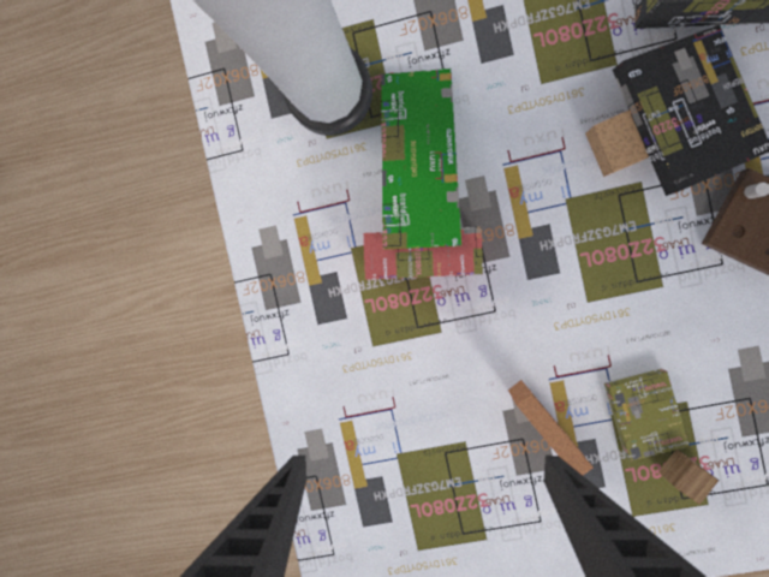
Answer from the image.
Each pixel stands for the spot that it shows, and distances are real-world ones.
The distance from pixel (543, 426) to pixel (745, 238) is 26 centimetres.
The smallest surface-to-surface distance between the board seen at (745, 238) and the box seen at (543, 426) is 22 centimetres.
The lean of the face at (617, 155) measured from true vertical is 90°.
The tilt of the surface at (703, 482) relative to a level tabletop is 0°.
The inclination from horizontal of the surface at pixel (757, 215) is 0°.
